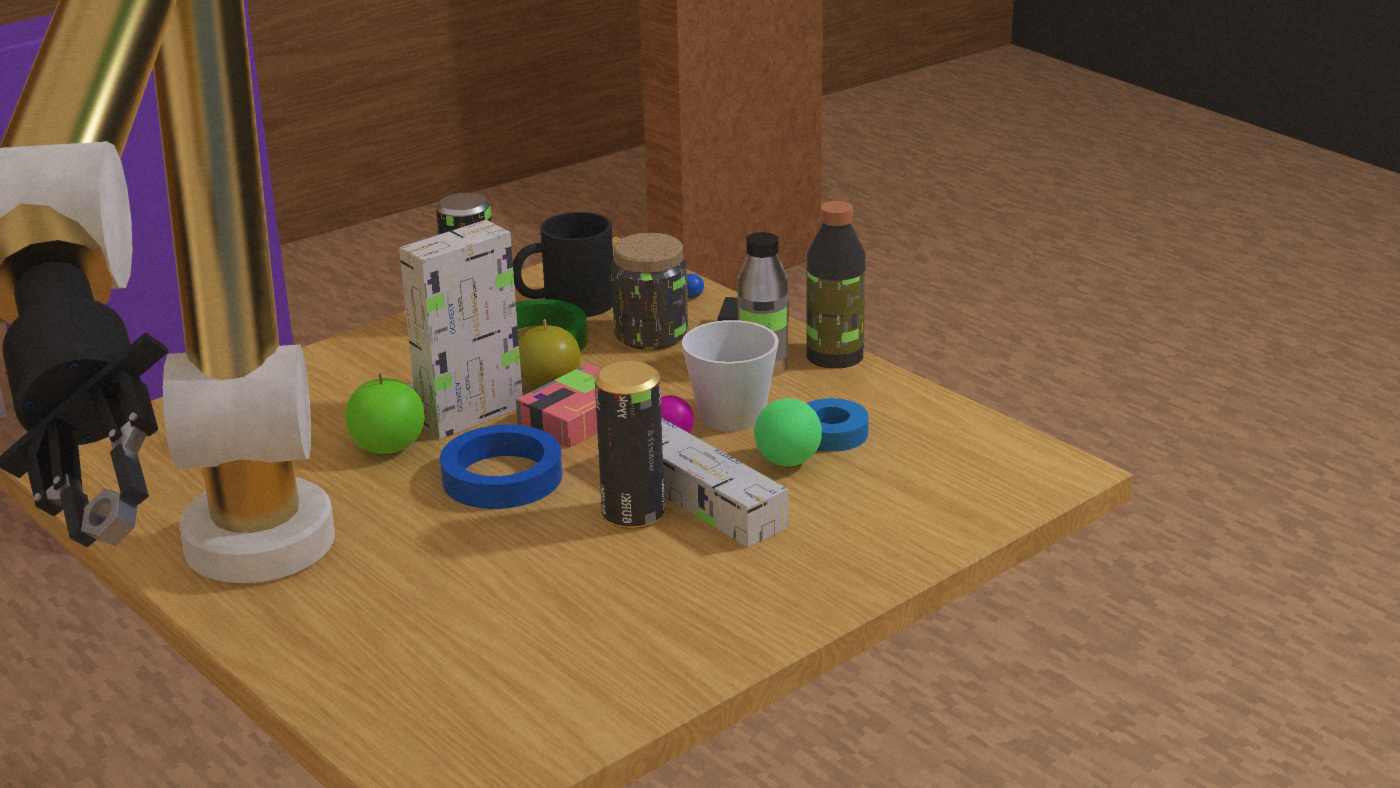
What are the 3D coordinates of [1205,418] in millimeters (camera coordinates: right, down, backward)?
(915, 44, -3470)

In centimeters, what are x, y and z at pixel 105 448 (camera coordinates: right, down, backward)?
(-53.8, 4.9, -173.6)

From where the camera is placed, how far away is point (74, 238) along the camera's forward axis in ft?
3.771

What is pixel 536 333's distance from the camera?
1.794m

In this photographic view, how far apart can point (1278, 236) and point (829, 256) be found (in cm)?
265.7

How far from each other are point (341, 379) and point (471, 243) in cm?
24.9

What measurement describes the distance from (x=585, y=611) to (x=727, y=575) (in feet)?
0.395

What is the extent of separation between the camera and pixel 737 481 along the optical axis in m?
1.583

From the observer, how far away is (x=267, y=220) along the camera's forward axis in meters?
3.154

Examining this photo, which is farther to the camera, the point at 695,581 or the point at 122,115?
the point at 695,581

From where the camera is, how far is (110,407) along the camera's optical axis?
106.1 centimetres

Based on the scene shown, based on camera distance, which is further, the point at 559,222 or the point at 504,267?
the point at 559,222

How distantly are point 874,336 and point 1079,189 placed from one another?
3.007 feet

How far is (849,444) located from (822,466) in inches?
1.52

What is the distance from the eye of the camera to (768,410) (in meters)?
1.659

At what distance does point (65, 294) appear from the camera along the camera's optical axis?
3.689 ft

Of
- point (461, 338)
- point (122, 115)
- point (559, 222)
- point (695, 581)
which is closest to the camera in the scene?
point (122, 115)

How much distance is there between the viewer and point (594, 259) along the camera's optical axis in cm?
193.0

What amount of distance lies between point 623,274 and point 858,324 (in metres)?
0.232

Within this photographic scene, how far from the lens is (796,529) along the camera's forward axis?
1588mm

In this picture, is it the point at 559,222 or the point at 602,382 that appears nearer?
the point at 602,382

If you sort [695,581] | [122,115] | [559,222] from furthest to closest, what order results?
[559,222] > [695,581] > [122,115]

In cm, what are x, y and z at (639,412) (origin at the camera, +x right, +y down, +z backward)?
(-4.9, 1.5, -154.0)
